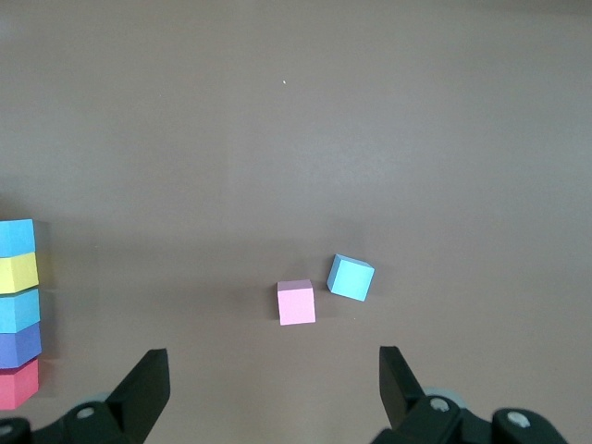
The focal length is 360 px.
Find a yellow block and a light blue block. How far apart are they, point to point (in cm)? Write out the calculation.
Yellow block: pixel (17, 268), depth ≈ 59.6 cm
Light blue block: pixel (19, 307), depth ≈ 60.1 cm
Offset across the image ≈ 6.7 cm
Depth offset = 60.1 - 59.6 = 0.5 cm
Total distance = sqrt(offset across the image^2 + depth offset^2) = sqrt(6.7^2 + 0.5^2) = 6.7 cm
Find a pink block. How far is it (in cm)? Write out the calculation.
Pixel: (294, 293)
Edges: (294, 281), (298, 323)
Span in the image = sqrt((298 - 294)^2 + (323 - 281)^2) = 42 px
True span ≈ 7.3 cm
Distance = focal length * true span / span in the image = 360 * 7.3 / 42 = 62.6 cm
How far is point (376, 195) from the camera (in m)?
0.656
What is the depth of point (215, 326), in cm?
66.6
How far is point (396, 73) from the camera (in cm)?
63.7
